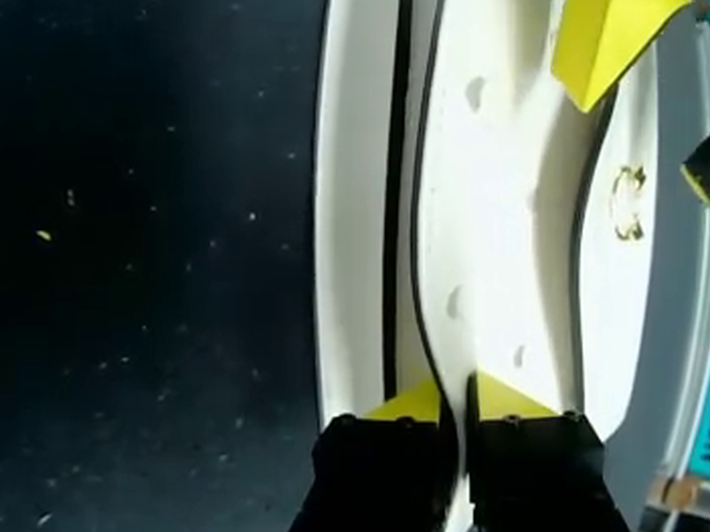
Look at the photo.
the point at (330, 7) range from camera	105 millimeters.
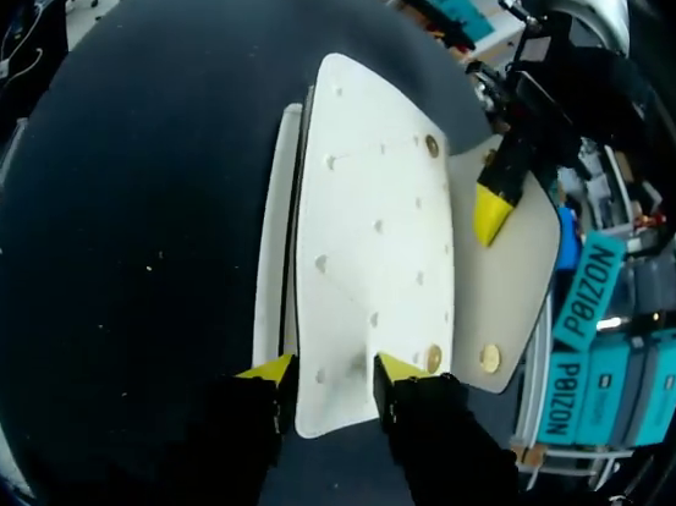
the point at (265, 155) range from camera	165 millimeters.
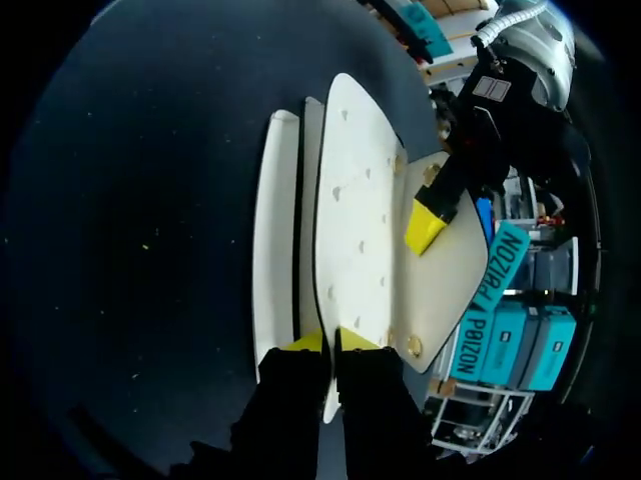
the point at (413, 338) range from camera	162 millimeters.
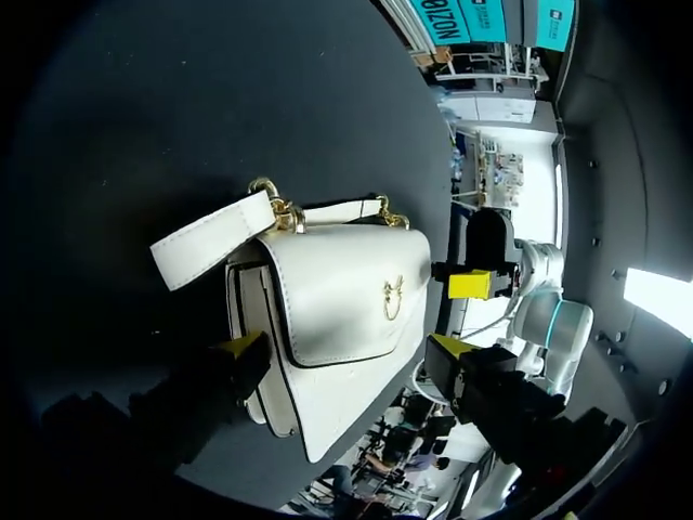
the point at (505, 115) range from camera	2598 millimeters.
